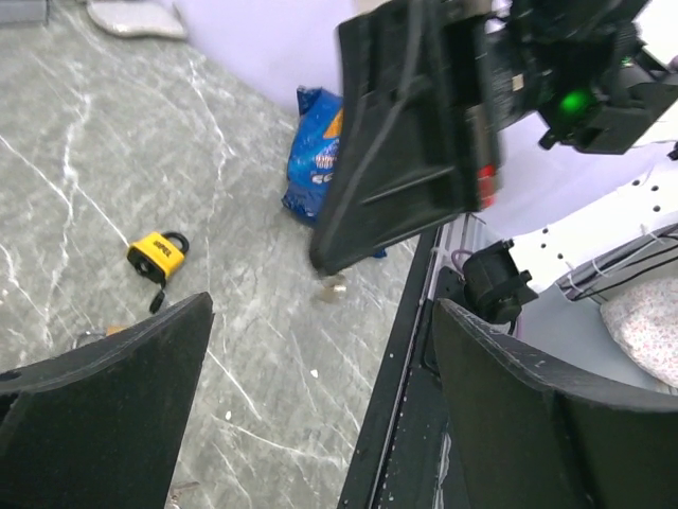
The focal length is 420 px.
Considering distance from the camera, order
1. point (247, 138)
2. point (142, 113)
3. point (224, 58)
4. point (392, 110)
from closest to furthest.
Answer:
1. point (392, 110)
2. point (142, 113)
3. point (247, 138)
4. point (224, 58)

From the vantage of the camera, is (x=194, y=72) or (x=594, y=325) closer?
(x=194, y=72)

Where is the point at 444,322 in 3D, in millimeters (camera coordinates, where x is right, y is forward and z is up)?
(34, 131, -21)

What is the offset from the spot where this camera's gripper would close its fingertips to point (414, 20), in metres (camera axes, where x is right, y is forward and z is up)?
(0.038, 0.019, 0.115)

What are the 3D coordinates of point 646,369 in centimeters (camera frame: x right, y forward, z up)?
(58.0, 76.9, -21.1)

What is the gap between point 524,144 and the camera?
2.306 feet

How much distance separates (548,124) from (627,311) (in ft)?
2.17

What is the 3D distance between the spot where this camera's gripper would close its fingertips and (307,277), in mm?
394

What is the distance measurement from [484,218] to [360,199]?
699 millimetres

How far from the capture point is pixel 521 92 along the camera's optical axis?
225 mm

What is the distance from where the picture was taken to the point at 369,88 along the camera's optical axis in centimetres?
18.9

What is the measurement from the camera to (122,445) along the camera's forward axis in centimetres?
8.9

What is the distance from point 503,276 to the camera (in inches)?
19.57

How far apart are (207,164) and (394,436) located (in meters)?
0.43

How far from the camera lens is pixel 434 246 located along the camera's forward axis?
70.8cm

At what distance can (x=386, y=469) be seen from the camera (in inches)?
17.22

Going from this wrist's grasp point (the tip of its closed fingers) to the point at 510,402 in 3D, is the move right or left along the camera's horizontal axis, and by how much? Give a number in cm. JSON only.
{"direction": "right", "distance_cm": 4.0}

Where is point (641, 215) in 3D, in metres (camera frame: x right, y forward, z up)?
(0.317, 0.428, 0.043)

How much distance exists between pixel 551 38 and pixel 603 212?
298mm

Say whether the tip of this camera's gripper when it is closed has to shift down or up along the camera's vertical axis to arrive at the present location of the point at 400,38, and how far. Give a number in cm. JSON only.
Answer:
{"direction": "up", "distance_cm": 11.0}

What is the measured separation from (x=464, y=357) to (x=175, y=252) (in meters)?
0.40

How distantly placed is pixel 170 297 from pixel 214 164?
0.740ft

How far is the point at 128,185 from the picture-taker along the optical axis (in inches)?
19.65

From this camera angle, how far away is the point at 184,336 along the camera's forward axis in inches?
4.88

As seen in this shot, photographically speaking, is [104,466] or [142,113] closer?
[104,466]

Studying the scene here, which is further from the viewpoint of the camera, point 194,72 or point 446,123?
point 194,72

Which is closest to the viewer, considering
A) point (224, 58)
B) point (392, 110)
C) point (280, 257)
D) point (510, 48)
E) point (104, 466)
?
point (104, 466)
